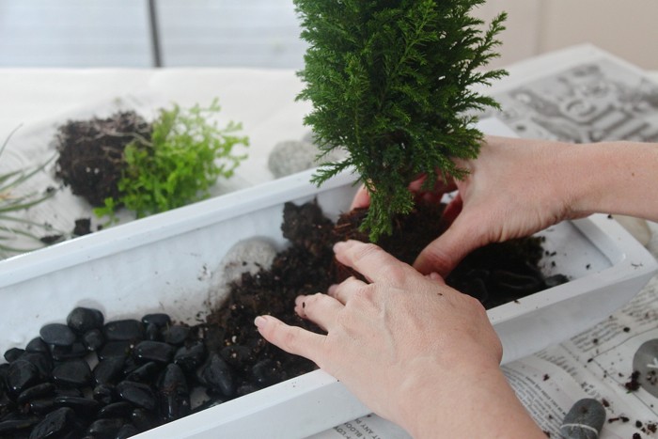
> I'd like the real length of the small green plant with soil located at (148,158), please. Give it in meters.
0.158 meters
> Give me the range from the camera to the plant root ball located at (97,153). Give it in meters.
0.904 meters
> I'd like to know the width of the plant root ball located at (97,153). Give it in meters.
0.081 meters
